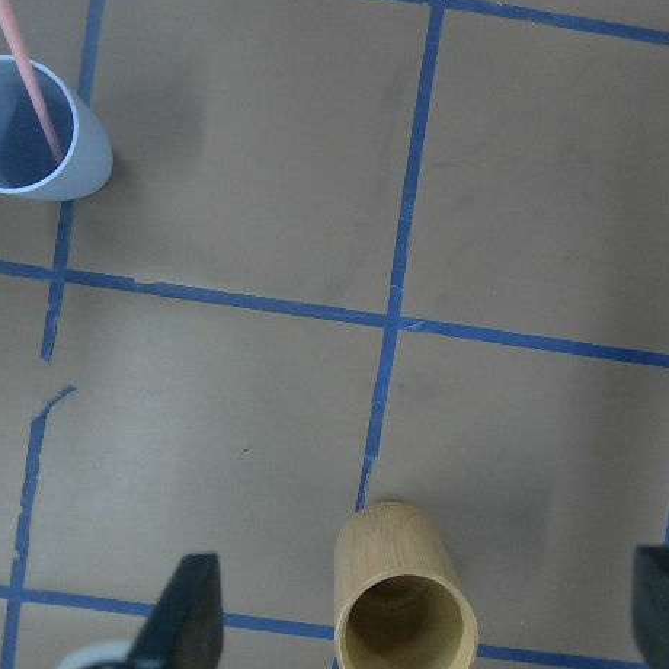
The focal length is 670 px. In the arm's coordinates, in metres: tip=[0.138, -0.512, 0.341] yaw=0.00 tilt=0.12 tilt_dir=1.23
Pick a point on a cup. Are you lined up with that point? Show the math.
Cup: pixel (403, 614)
Spot straight below the gripper: (372, 407)
Gap right in the image ≈ 0.020 m
Gap up in the image ≈ -0.145 m
Image right, in the arm's axes = (cos(yaw), sin(yaw)) = (cos(0.00), sin(0.00)) = (1.000, 0.000)
Image up, in the arm's axes = (-sin(yaw), cos(yaw)) = (0.000, 1.000)
Move = gap right × image right + gap up × image up = 0.020 × (1.000, 0.000) + (-0.145) × (0.000, 1.000) = (0.020, -0.145) m
New position = tip + move = (0.138, -0.512) + (0.020, -0.145) = (0.158, -0.657) m
Distance to move = √(0.020² + (-0.145)²) = 0.146 m
Lined up (within 0.02 m)? 0.146 ≥ 0.02, so no
